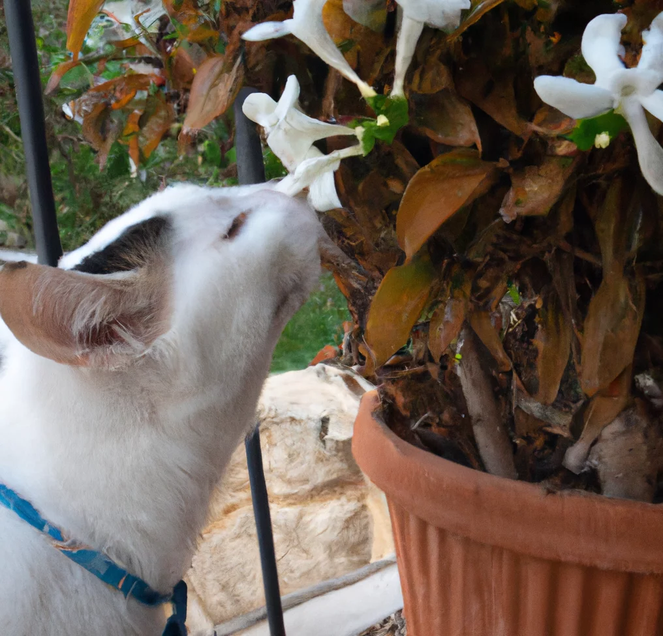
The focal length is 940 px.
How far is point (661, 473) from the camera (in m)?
0.421
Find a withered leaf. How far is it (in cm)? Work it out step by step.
Location: (551, 348)
Edge pixels: (547, 404), (555, 292)
Size in the image = sqrt((555 - 547)**2 + (404 - 292)**2) = 112 px
True size ~ 4.7 cm
Depth = focal length * true size / size in the image = 940 * 4.7 / 112 = 39.4 cm
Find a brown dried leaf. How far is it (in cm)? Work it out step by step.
Location: (611, 330)
Edge pixels: (592, 395), (625, 277)
Size in the image = sqrt((625 - 592)**2 + (395 - 277)**2) = 123 px
True size ~ 4.8 cm
Depth = focal length * true size / size in the image = 940 * 4.8 / 123 = 36.7 cm
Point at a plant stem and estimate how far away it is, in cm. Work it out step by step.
Location: (483, 409)
Edge pixels: (463, 327), (503, 476)
Size in the image = sqrt((503 - 463)**2 + (476 - 327)**2) = 154 px
True size ~ 7.2 cm
Depth = focal length * true size / size in the image = 940 * 7.2 / 154 = 43.9 cm
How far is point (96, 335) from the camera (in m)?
0.383
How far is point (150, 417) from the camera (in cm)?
41.3
